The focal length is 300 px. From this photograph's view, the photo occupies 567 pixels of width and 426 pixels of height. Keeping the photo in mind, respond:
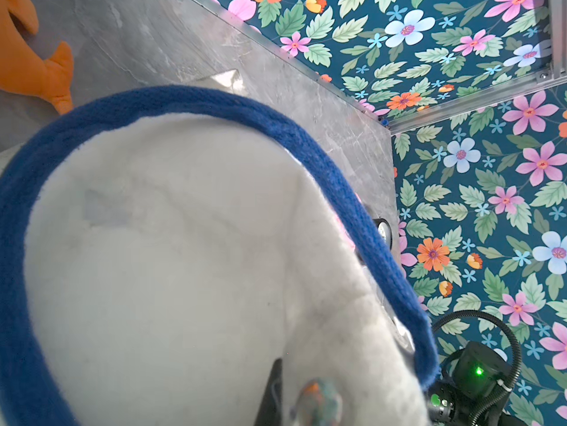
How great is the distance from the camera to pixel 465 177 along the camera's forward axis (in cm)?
79.0

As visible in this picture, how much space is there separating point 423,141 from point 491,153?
184mm

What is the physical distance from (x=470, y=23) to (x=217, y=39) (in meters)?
0.464

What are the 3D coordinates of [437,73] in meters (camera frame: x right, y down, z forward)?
(0.362, -0.308, 0.675)

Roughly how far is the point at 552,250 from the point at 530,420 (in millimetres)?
374

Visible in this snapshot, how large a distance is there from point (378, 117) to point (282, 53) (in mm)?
424

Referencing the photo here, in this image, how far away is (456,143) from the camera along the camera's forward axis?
2.649 feet

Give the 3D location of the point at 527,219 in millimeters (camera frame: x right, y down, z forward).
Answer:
(588, 15, 690)

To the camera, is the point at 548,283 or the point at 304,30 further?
the point at 548,283

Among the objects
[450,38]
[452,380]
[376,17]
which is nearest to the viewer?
[452,380]

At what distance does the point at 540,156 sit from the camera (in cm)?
67.4

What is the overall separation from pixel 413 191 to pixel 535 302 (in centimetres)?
38.9

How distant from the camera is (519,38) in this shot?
56.6 centimetres

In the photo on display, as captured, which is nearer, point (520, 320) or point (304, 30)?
point (304, 30)

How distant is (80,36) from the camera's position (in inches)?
12.44

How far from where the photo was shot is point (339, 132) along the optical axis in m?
0.664

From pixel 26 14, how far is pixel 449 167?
890mm

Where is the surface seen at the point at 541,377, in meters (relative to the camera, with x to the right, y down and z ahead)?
(0.592, 0.351, 0.661)

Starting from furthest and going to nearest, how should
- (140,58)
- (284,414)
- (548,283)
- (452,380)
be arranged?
(548,283) → (452,380) → (140,58) → (284,414)

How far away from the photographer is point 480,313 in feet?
1.599

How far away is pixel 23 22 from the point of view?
0.881 feet

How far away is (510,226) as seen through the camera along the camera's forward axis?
2.339 ft

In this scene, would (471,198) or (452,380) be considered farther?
(471,198)
